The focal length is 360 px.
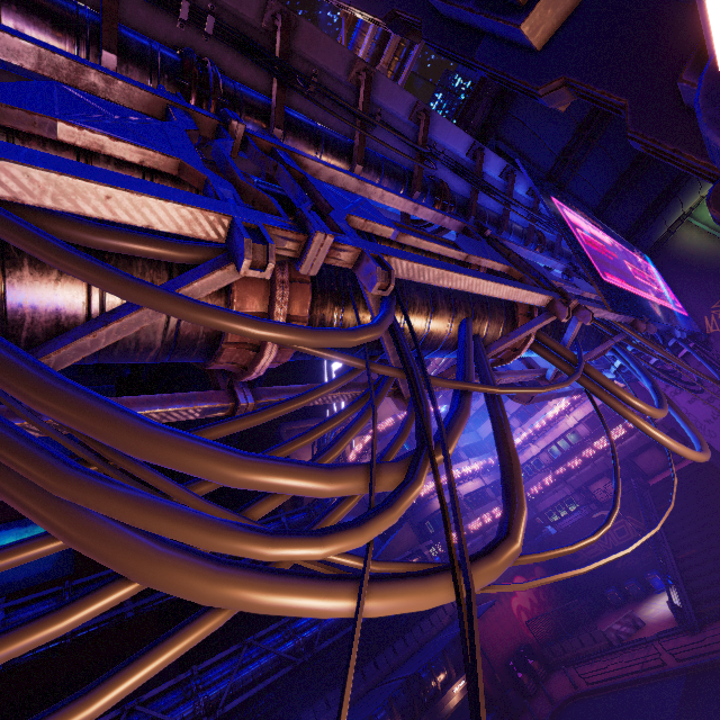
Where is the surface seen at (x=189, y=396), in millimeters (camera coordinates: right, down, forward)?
(-1642, 352, 3469)

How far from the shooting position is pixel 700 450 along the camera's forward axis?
272 inches

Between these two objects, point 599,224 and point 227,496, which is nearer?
point 599,224

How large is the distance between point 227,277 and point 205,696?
21321 mm

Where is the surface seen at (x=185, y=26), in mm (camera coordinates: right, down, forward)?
(-2282, -4351, 4695)

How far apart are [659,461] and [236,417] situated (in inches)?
1579

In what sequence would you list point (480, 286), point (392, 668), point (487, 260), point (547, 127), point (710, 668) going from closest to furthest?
point (480, 286) < point (487, 260) < point (547, 127) < point (710, 668) < point (392, 668)

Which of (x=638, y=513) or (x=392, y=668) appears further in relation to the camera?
(x=638, y=513)

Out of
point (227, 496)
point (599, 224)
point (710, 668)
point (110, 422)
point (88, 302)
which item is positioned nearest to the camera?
point (110, 422)

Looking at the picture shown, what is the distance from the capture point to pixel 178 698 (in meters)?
16.1

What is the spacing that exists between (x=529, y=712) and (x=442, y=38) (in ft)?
104

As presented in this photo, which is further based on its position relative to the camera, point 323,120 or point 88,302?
point 323,120

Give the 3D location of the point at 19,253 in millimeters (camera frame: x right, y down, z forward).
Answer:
(-2025, -633, 2143)

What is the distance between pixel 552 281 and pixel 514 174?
383 centimetres

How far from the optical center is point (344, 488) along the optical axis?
216 centimetres

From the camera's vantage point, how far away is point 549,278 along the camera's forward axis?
6.92m

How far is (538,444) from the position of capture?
38.5 m

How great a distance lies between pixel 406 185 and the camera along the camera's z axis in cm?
706

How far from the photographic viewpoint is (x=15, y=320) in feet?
7.31

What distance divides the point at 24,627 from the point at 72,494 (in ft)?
2.57

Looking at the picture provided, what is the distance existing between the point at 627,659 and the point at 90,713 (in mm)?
29378

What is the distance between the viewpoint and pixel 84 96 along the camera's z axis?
2.60 m

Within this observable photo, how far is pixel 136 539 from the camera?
1625mm
